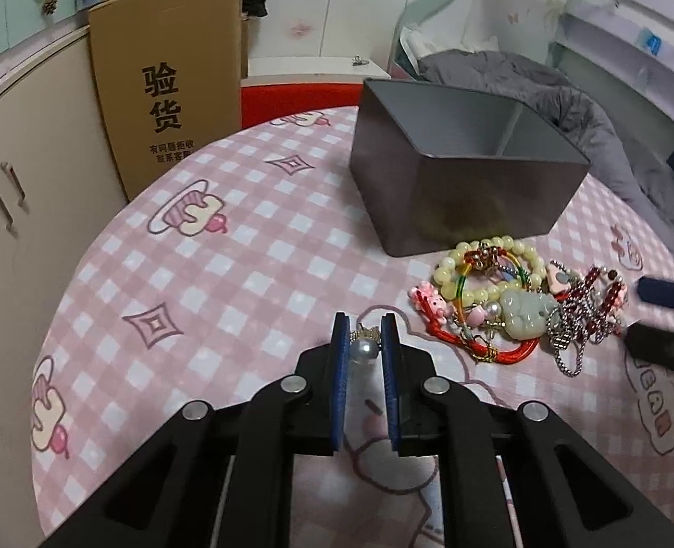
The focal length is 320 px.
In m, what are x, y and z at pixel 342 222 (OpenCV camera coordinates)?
(0.003, -0.030, 0.191)

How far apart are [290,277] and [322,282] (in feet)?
0.053

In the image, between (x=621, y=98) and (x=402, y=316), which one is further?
(x=621, y=98)

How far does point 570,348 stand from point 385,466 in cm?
12.7

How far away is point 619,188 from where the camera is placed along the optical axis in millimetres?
556

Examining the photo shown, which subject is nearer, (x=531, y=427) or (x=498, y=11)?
(x=531, y=427)

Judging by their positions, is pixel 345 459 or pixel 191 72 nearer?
pixel 345 459

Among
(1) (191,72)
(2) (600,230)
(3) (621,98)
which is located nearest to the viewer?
(2) (600,230)

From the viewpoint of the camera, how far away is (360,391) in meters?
0.132

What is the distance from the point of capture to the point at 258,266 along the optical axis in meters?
0.166

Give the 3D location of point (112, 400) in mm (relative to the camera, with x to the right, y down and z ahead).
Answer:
(-102, 59, 111)

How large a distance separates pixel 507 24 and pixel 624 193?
1490 mm

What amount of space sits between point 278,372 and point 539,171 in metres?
0.170

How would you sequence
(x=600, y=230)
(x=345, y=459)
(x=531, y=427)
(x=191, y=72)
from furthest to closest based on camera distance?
(x=191, y=72)
(x=600, y=230)
(x=345, y=459)
(x=531, y=427)

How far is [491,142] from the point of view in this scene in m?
0.237

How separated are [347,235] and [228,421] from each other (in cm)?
13.1

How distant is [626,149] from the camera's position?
81.7cm

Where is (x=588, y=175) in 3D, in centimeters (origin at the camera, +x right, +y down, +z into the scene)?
(29.5, -11.0, 28.0)

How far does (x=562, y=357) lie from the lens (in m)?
0.145

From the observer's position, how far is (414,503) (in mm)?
102

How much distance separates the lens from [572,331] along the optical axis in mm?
153

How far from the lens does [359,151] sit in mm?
199

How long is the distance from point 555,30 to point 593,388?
2367 mm
